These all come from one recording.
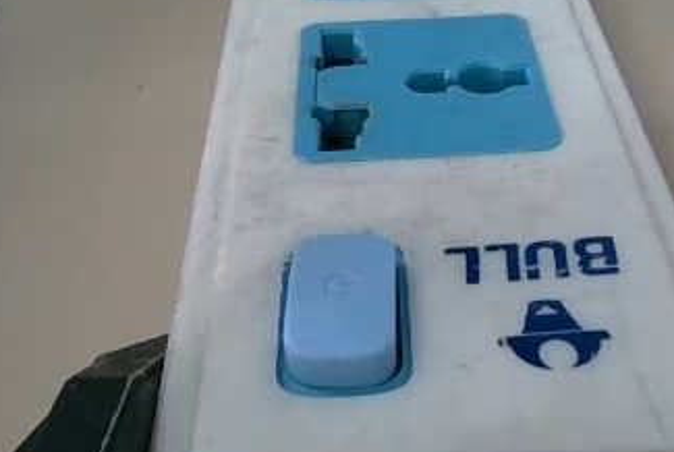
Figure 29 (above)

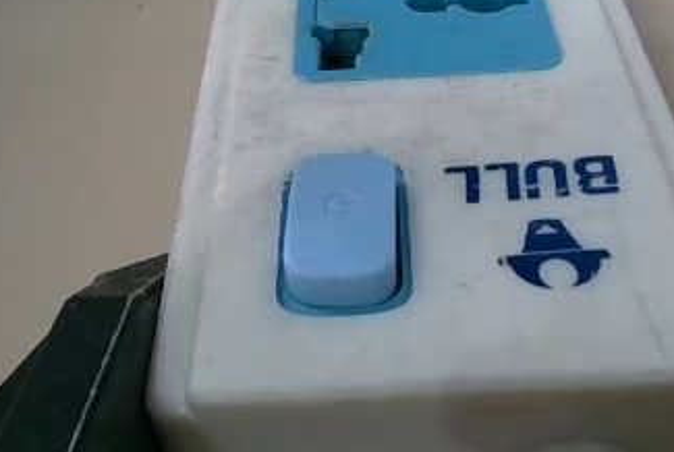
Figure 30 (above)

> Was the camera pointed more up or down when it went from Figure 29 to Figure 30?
Down.
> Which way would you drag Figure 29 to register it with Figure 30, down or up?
Up.
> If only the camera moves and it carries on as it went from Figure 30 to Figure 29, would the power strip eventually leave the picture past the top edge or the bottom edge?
The bottom edge.
